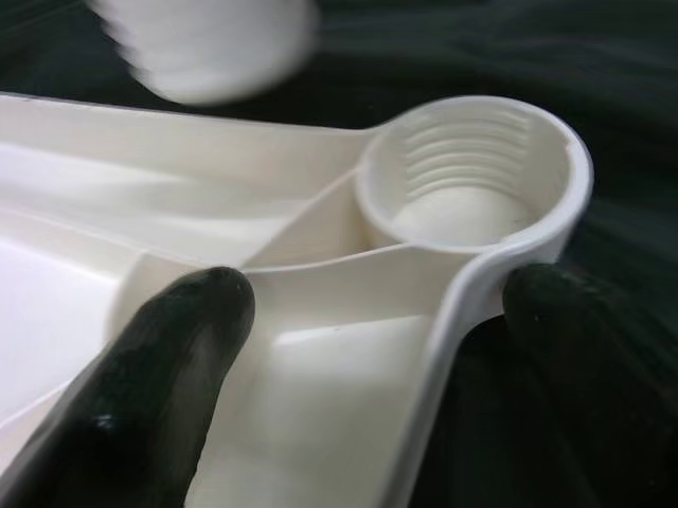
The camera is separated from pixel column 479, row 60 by 19.6 centimeters.
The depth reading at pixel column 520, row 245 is 9.3 centimeters.
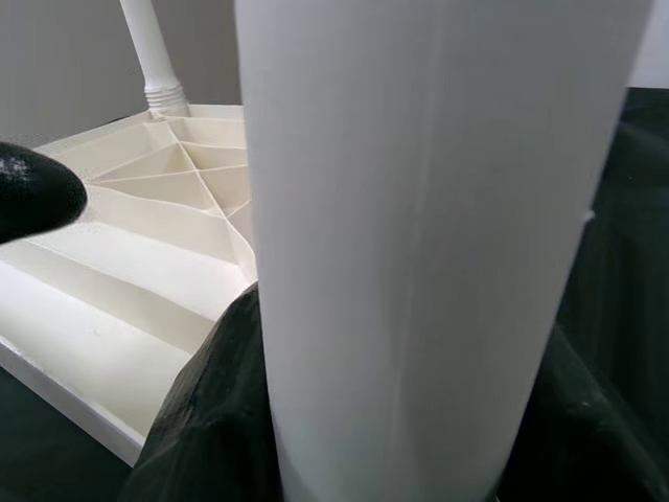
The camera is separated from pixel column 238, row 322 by 6.7 centimeters.
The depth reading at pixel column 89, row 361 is 20.0 centimeters.
